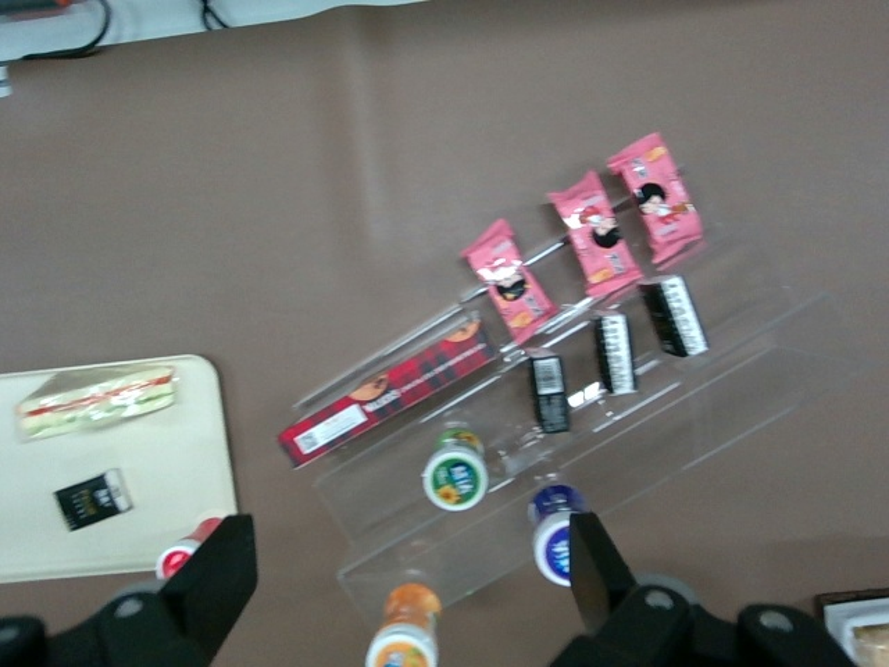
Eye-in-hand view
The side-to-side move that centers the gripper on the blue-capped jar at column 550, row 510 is 9.1 centimetres right.
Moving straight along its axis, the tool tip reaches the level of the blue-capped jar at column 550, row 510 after 27.5 centimetres.
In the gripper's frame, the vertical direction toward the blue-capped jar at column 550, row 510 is down.
